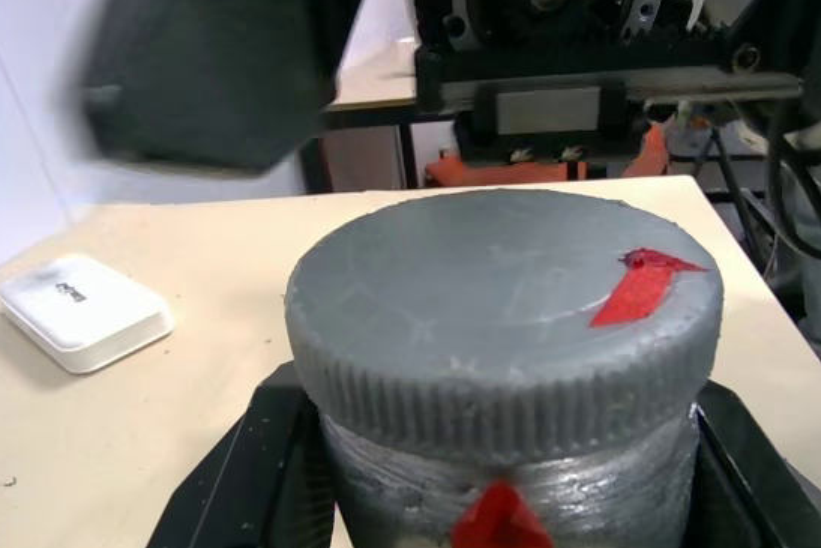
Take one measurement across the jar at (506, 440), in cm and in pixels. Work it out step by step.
Physical size: about 4.1 cm
Endpoints: (327, 440), (695, 440)
Size in the image = 695 - 327 = 368 px
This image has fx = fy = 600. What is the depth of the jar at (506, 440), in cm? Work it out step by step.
Distance = focal length * physical size / size in the image = 600 * 4.1 / 368 = 6.7 cm
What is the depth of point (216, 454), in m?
0.069
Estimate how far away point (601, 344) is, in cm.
5.5
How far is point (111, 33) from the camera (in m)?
0.074
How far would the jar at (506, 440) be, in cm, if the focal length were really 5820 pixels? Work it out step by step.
Distance = focal length * physical size / size in the image = 5820 * 4.1 / 368 = 64.8 cm
